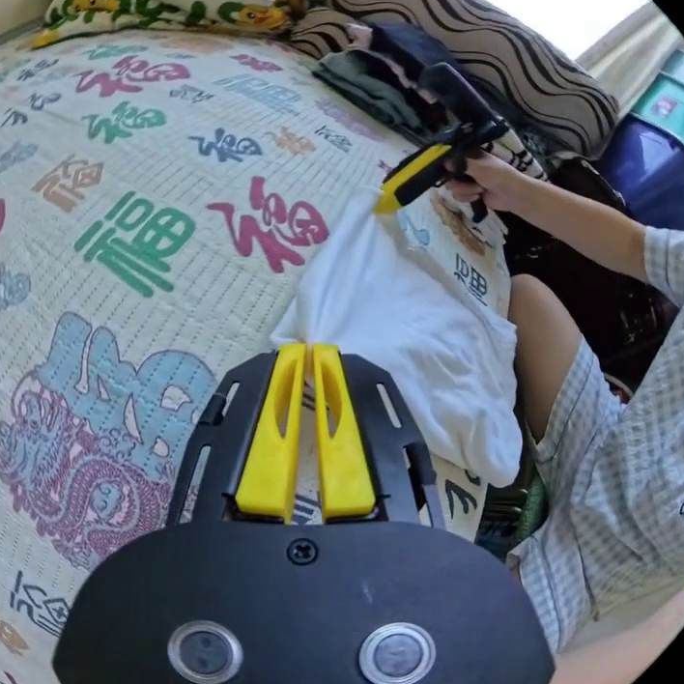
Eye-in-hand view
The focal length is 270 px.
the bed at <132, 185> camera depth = 17.1 centimetres
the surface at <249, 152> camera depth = 24.9 centimetres
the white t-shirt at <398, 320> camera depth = 26.2 centimetres
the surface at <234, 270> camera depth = 19.9 centimetres
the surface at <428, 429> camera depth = 23.5 centimetres
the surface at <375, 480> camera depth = 6.7 centimetres
